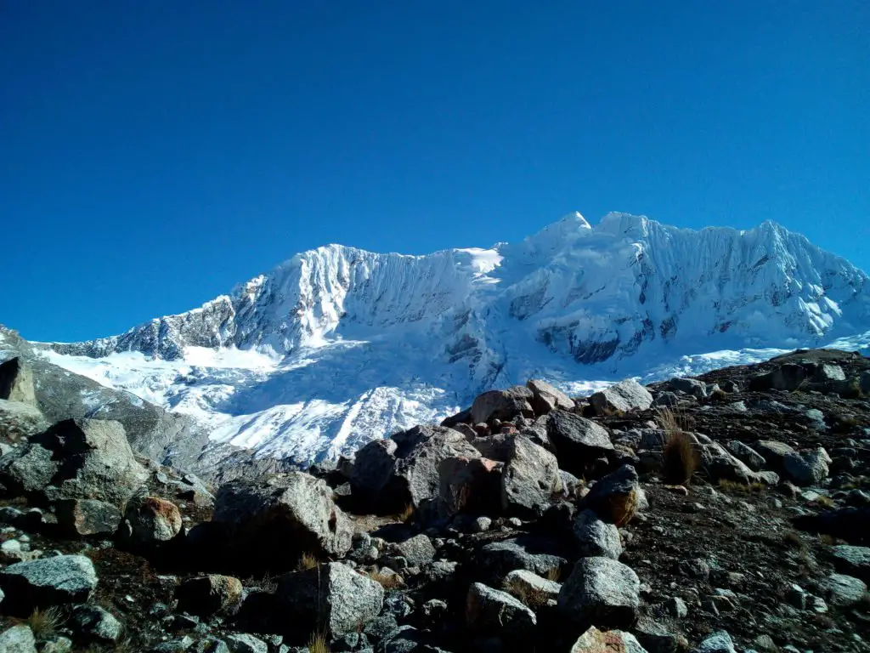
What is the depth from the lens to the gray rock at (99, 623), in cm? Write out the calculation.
Edge pixels: (69, 618), (123, 631)
Physical size parallel to the image plane ≈ 38.7 cm
Apparent size = √((123 − 69)² + (631 − 618)²) = 56 px
Focal length ≈ 510 px
Depth = focal length × physical size / apparent size = 510 × 38.7 / 56 = 352.4 cm
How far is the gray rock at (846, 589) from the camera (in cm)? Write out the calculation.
Edge pixels: (819, 585), (867, 594)
Physical size parallel to the image plane ≈ 38.6 cm
Apparent size = √((867 − 819)² + (594 − 585)²) = 49 px
Depth = focal length × physical size / apparent size = 510 × 38.6 / 49 = 401.8 cm
